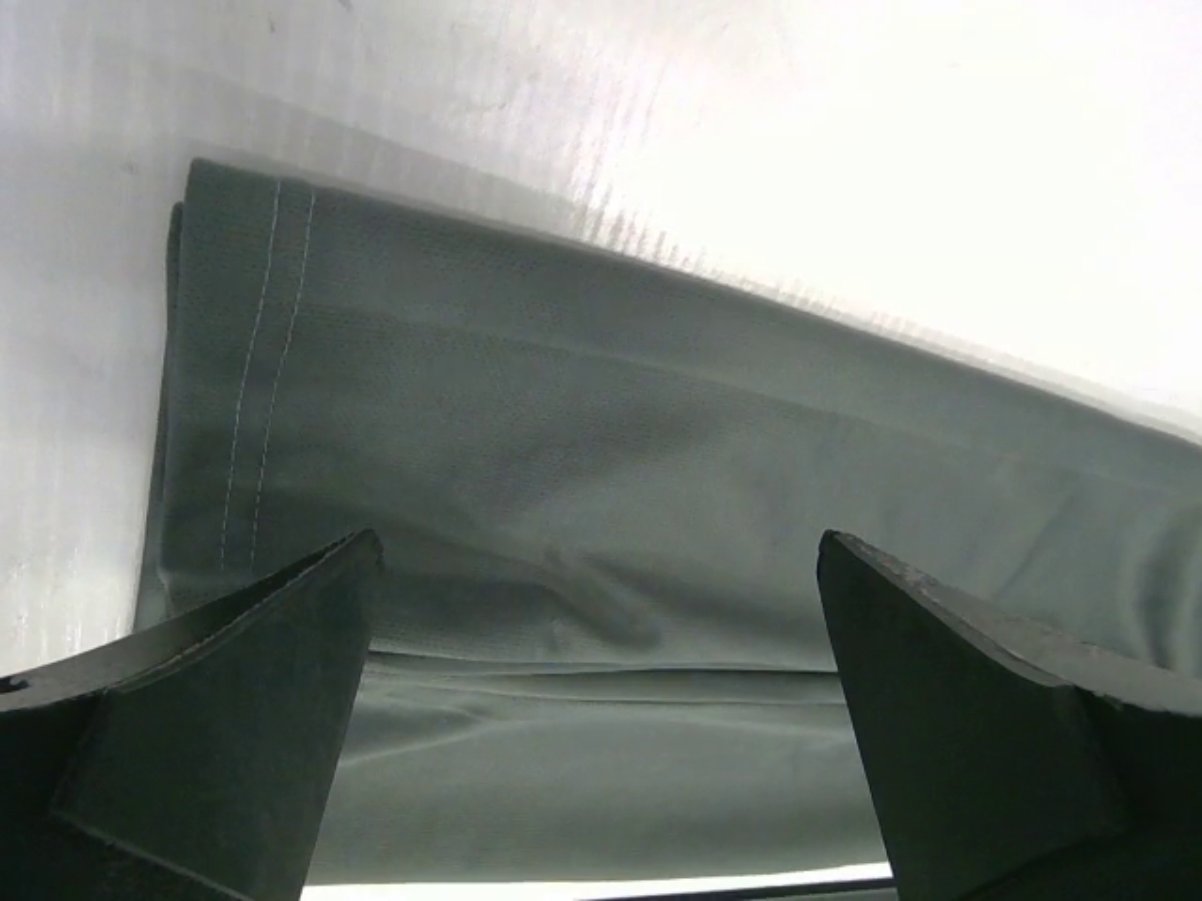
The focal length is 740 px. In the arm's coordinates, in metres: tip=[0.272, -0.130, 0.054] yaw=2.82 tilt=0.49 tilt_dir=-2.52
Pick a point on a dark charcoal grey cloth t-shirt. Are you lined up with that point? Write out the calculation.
Dark charcoal grey cloth t-shirt: at (598, 451)
Where the gripper would land: (534, 449)
Offset right in the picture ≈ 0.017 m
Offset up in the picture ≈ -0.003 m
Picture right, in the arm's axes = (cos(yaw), sin(yaw)) = (cos(2.82), sin(2.82)) = (-0.949, 0.316)
Picture up, in the arm's axes = (-sin(yaw), cos(yaw)) = (-0.316, -0.949)
Move = offset right * picture right + offset up * picture up = 0.017 * (-0.949, 0.316) + (-0.003) * (-0.316, -0.949) = (-0.015, 0.008) m
Target = tip + move = (0.272, -0.130) + (-0.015, 0.008) = (0.257, -0.122) m
Length of the move = sqrt((-0.015)^2 + 0.008^2) = 0.017 m
Lined up (within 0.02 m)? 0.017 < 0.02, so yes
